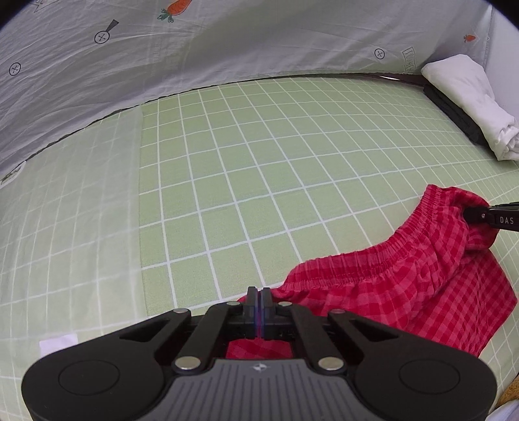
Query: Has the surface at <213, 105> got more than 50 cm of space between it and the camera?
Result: nope
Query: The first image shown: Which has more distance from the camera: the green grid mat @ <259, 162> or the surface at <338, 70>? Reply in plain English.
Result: the surface at <338, 70>
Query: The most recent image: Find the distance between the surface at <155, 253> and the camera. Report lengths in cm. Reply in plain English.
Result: About 21.2 cm from the camera.
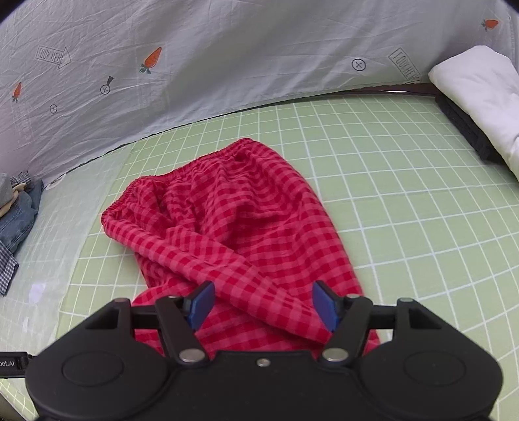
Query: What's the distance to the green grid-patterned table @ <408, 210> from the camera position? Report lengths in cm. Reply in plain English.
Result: It's 26.0 cm away.
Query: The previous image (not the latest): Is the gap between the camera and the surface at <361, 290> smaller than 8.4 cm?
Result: nope
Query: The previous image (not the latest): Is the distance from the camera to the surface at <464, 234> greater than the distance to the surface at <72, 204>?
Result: nope
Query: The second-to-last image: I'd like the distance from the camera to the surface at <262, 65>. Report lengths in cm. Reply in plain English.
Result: That's 40.1 cm.
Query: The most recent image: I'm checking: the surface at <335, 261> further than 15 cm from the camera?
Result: yep
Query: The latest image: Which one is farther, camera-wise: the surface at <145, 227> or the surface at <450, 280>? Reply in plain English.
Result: The surface at <145, 227> is further away.
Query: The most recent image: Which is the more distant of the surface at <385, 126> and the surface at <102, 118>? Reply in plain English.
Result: The surface at <102, 118>, I'd say.
